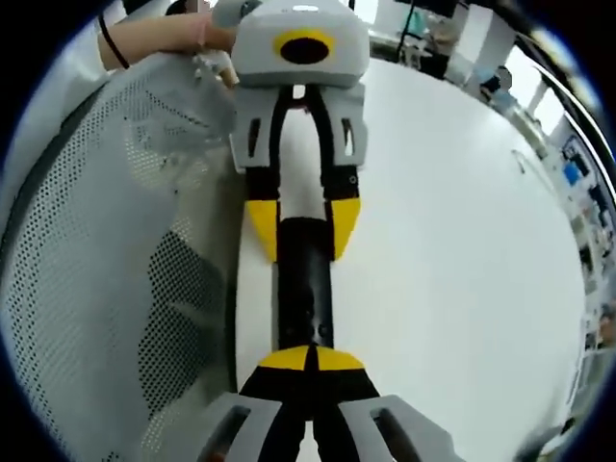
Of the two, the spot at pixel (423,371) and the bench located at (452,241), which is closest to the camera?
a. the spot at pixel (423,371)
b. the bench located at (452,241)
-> a. the spot at pixel (423,371)
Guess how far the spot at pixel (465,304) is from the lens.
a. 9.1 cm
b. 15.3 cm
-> b. 15.3 cm
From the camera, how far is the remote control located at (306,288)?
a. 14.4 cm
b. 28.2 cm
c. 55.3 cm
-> a. 14.4 cm
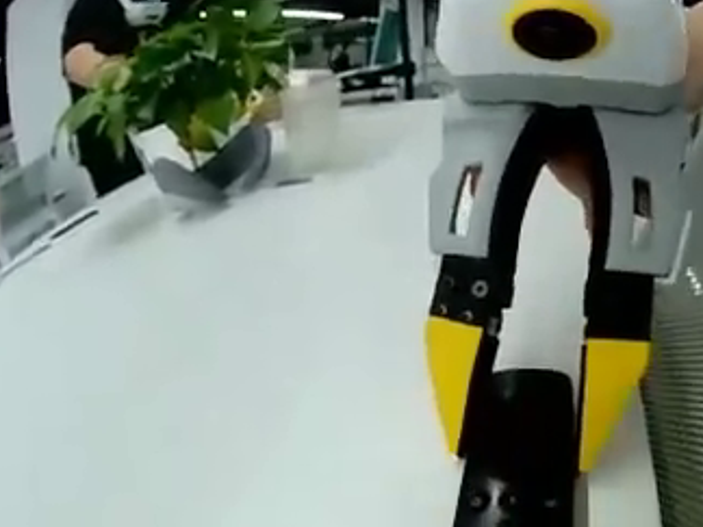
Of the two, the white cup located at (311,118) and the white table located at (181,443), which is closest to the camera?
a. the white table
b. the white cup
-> a. the white table
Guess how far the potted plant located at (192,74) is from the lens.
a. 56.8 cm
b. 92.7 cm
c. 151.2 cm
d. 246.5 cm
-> a. 56.8 cm
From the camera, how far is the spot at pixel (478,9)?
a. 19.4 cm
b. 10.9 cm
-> b. 10.9 cm
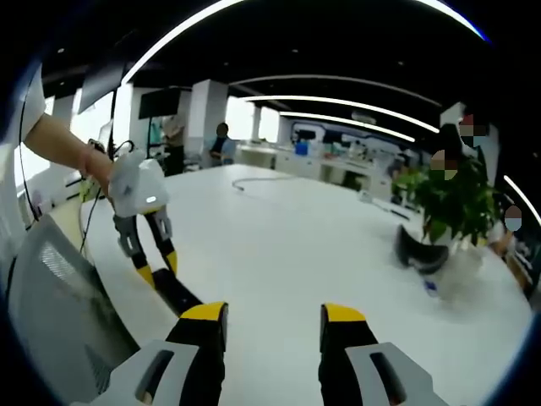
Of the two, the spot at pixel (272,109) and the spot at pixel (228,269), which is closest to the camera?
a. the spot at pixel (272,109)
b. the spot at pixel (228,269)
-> b. the spot at pixel (228,269)
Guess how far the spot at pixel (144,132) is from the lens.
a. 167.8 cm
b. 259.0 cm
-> b. 259.0 cm
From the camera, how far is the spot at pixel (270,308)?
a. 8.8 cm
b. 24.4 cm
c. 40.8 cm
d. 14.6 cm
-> b. 24.4 cm
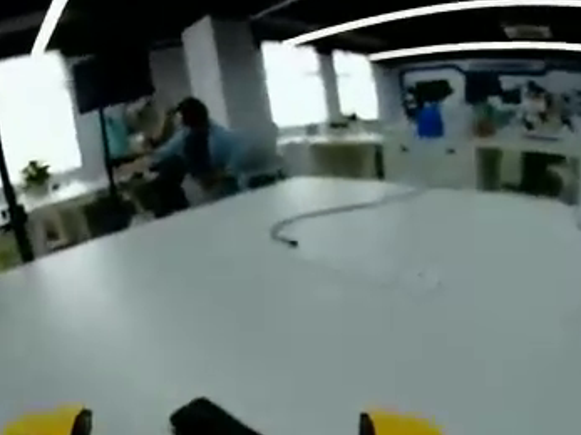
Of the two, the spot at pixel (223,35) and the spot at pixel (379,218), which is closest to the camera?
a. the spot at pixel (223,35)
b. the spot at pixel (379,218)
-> b. the spot at pixel (379,218)
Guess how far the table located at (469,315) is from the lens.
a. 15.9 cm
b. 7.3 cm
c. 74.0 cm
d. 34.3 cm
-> d. 34.3 cm
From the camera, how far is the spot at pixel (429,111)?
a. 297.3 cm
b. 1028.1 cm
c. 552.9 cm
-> a. 297.3 cm
